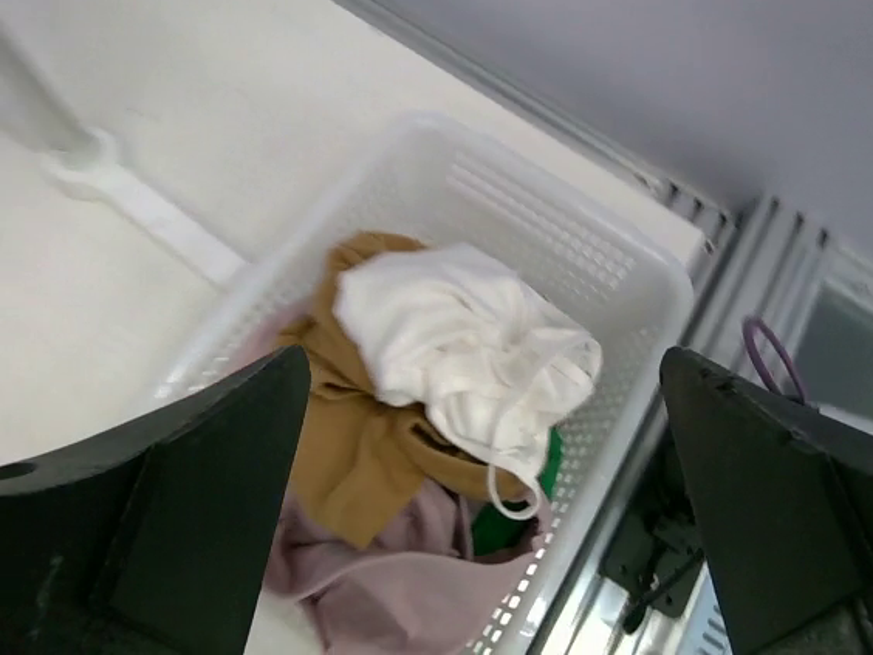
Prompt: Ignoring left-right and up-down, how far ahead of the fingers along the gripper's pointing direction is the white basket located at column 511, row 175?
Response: 0.282 m

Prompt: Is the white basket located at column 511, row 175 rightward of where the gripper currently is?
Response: yes

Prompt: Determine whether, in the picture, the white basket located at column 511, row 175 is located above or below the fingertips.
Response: above

